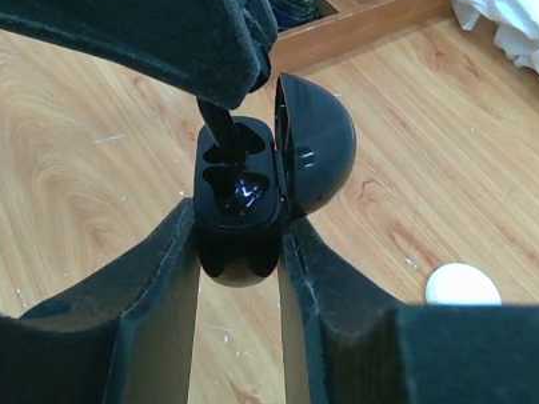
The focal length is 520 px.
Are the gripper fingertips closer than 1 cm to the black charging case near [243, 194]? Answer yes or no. No
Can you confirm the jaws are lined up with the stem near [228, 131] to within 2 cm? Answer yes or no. No
